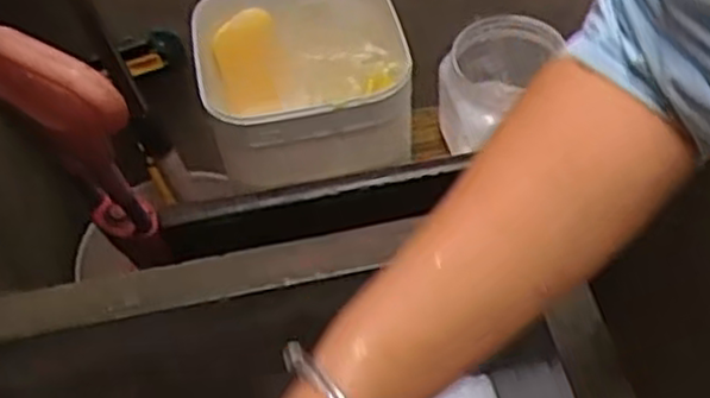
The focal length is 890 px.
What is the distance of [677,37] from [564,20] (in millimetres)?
1050

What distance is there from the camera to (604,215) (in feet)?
1.16

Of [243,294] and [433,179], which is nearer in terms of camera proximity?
[243,294]

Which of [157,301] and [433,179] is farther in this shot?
[433,179]

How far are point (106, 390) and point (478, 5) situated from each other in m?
0.83

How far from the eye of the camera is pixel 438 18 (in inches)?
49.78

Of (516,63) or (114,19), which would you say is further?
(114,19)

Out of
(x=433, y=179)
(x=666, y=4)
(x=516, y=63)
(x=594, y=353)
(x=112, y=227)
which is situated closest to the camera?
(x=666, y=4)

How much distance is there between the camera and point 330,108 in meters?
0.64

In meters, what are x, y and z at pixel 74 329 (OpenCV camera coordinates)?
(-0.192, 0.089, 0.613)

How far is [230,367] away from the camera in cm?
68.7

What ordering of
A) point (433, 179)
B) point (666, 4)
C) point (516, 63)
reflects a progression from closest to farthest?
1. point (666, 4)
2. point (433, 179)
3. point (516, 63)

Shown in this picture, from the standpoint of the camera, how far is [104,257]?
116.9cm

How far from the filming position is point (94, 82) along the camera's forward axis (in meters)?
0.68

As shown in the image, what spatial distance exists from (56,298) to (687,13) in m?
0.45

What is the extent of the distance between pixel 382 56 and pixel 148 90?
0.50 meters

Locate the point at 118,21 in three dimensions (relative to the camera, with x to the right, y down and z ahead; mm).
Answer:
(-284, -213, 1064)

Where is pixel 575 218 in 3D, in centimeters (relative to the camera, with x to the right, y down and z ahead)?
(8.7, 0.8, 35.0)

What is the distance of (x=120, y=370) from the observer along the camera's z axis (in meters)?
0.67

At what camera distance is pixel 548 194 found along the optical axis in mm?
347

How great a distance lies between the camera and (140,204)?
97.6 cm

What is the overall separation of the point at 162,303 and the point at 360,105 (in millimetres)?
197

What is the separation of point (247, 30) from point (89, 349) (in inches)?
10.89
